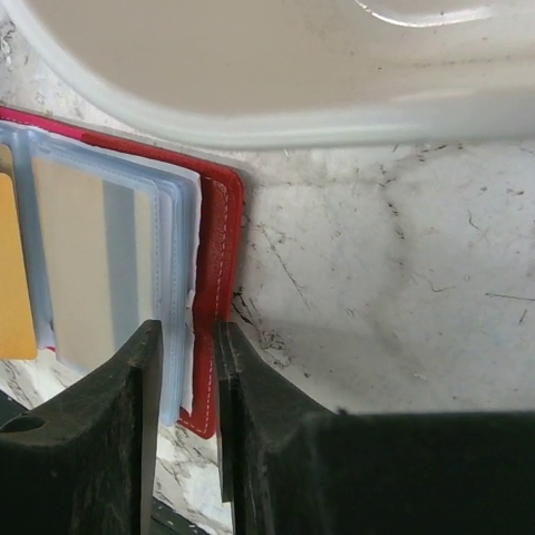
<question>The red card holder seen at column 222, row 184 is on the left or the right of the end effector?</question>
<answer>right</answer>
<question>Tell me whether the jaws would still fall short of the red card holder once pushed 0.9 centimetres along their axis. (Y/N)</question>
<answer>Y</answer>
